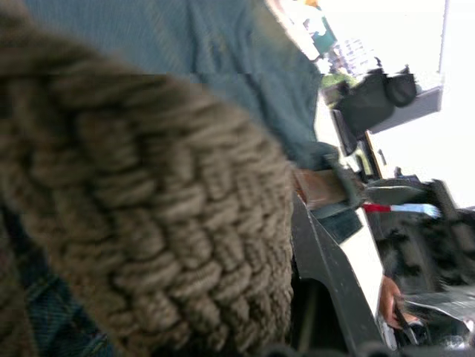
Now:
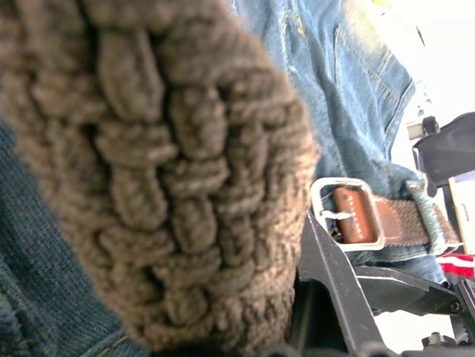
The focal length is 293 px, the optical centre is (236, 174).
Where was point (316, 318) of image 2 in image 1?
on the gripper
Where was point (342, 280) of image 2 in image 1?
on the gripper
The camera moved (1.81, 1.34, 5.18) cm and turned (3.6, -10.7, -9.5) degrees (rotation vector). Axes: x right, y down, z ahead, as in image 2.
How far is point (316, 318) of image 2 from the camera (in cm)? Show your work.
In image 1: it moves with the camera, so can't triangulate
Depth ≈ 6.1 cm
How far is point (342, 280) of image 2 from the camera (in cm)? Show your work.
In image 1: it moves with the camera, so can't triangulate
Depth ≈ 6.5 cm
